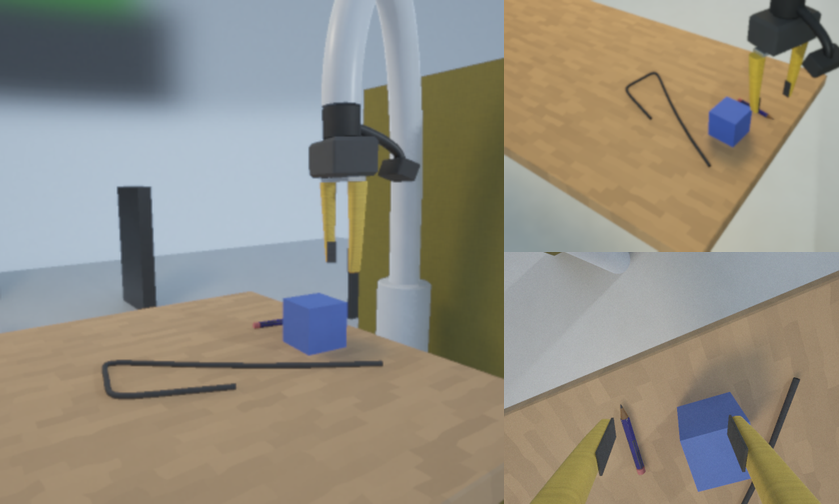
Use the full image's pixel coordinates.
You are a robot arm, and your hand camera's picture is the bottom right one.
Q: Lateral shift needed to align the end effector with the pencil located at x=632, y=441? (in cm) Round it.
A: left 4 cm
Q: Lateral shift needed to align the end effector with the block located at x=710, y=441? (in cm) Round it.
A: right 3 cm
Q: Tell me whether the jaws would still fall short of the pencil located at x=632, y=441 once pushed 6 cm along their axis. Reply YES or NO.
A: YES
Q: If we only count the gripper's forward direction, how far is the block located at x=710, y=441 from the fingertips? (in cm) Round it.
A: approximately 3 cm
